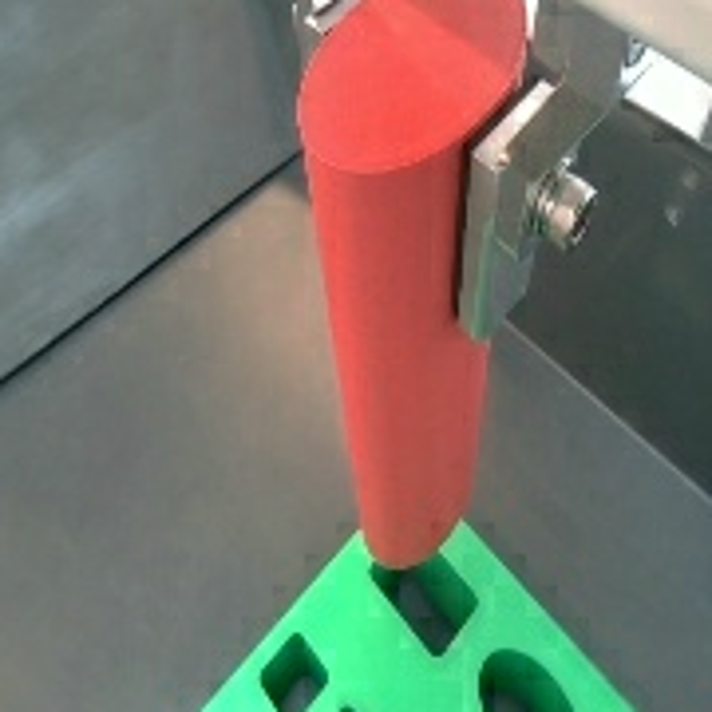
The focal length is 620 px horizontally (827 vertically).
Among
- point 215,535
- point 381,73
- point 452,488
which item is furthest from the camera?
point 215,535

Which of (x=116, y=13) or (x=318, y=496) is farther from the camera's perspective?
(x=116, y=13)

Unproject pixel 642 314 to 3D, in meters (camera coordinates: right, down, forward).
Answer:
(0.192, -0.021, 0.403)

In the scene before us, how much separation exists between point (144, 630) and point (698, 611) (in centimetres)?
34.0

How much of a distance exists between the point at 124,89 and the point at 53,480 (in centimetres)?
24.3

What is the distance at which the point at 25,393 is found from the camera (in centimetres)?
46.8

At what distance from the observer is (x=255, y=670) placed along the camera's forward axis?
1.029ft

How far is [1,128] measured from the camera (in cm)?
47.1

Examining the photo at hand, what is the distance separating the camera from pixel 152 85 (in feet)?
1.724

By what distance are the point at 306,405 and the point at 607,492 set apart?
21.5 cm

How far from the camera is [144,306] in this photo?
1.664 ft

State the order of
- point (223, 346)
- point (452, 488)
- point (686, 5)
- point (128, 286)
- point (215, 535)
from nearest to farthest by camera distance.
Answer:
point (686, 5)
point (452, 488)
point (215, 535)
point (223, 346)
point (128, 286)

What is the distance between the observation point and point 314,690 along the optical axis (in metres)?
0.344

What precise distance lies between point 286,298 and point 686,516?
318 mm

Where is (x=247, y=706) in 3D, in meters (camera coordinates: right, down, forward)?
(-0.053, 0.130, 0.306)

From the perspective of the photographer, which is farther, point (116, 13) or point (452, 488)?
point (116, 13)

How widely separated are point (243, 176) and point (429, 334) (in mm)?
470

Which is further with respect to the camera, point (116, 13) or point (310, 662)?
point (116, 13)

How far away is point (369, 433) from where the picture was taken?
0.161m

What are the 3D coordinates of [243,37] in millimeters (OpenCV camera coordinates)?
(-101, -216, 565)

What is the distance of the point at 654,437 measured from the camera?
1.386ft

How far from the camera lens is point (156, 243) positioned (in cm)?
53.3

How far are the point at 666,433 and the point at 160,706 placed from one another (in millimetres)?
350
